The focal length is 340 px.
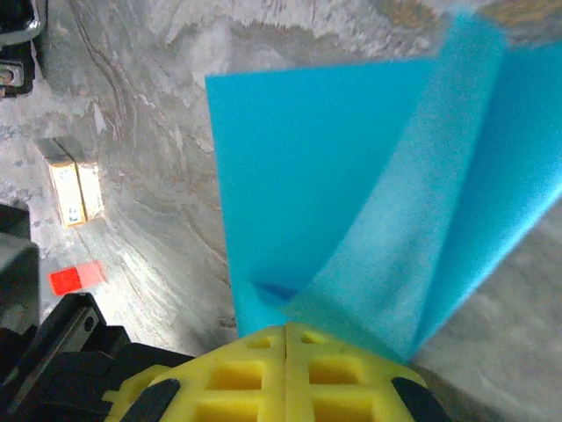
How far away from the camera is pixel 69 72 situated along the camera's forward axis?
229 mm

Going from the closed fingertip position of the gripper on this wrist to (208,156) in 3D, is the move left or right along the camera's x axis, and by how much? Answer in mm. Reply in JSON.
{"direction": "left", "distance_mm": 26}

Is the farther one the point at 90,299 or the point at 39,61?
the point at 39,61

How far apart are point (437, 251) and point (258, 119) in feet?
0.172

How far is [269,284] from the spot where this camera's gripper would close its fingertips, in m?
0.016

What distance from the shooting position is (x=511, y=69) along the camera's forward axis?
4.6cm

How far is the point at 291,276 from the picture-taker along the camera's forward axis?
0.298 ft

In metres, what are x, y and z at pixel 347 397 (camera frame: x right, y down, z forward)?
(0.011, 0.032, 0.058)

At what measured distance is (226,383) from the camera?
0.073 m

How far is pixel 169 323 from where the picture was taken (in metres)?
0.194

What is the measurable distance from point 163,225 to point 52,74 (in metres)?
0.203

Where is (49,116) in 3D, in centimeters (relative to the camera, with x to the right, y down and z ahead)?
(-22.5, -9.2, 32.8)

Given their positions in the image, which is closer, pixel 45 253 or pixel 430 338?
pixel 430 338

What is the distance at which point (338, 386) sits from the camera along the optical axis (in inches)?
2.41

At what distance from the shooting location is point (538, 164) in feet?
0.149

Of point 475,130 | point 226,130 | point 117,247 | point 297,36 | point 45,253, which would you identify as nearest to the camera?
point 475,130

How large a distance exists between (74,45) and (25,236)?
0.527 feet

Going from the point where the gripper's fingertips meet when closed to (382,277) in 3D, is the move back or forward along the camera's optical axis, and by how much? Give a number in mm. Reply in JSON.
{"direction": "back", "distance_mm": 24}

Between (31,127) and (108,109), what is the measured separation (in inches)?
14.43

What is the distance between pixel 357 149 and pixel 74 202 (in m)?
0.300

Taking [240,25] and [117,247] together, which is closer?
[240,25]

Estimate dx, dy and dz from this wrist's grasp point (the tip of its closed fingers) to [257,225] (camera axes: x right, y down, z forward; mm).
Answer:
(-8, -31, 3)

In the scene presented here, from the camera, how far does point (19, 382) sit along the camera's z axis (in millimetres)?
115

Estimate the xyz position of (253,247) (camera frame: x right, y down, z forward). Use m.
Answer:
(-0.008, 0.011, 0.101)

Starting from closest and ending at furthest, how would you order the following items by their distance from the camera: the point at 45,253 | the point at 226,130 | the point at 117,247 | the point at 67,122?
1. the point at 226,130
2. the point at 117,247
3. the point at 67,122
4. the point at 45,253

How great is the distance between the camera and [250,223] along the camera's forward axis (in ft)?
0.325

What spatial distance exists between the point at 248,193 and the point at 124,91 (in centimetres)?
10.3
